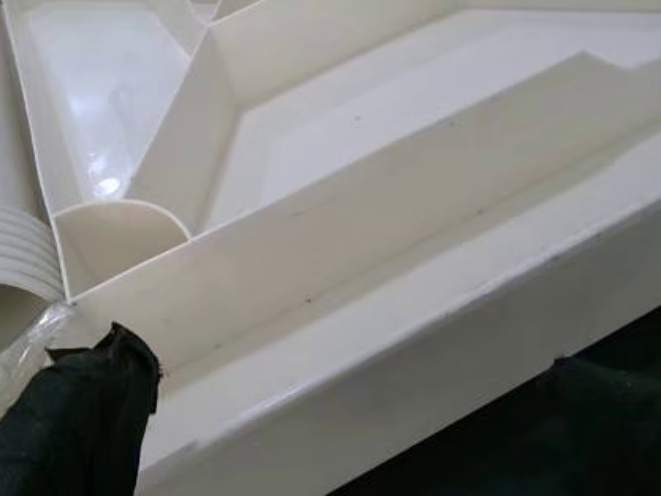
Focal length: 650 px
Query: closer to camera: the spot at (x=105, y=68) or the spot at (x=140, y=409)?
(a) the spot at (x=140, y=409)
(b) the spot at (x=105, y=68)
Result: a
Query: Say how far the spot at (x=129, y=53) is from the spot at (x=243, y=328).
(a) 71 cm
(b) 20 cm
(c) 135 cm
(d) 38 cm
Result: b
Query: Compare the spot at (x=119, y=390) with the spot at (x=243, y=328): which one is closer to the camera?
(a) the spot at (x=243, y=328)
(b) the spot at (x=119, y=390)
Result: b
